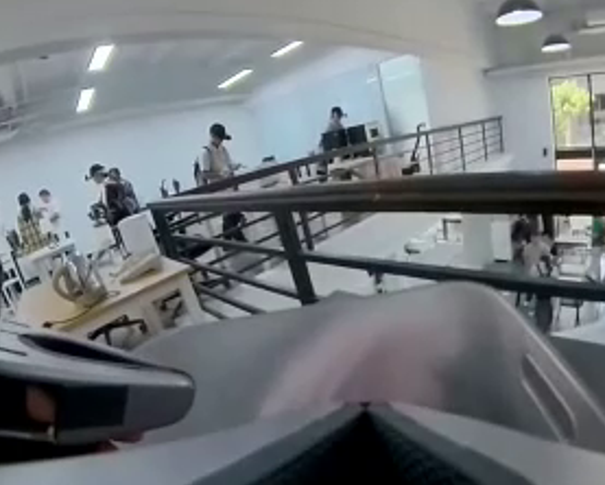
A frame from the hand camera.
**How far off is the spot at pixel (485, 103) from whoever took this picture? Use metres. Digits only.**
4.289

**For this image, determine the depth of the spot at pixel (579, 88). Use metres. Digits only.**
3.492

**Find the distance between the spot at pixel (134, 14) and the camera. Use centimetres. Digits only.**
154.4

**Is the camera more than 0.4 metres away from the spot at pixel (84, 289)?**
Yes

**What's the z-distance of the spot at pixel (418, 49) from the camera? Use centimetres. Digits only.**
302.1

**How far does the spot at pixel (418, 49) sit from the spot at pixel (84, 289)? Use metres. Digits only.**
3.539

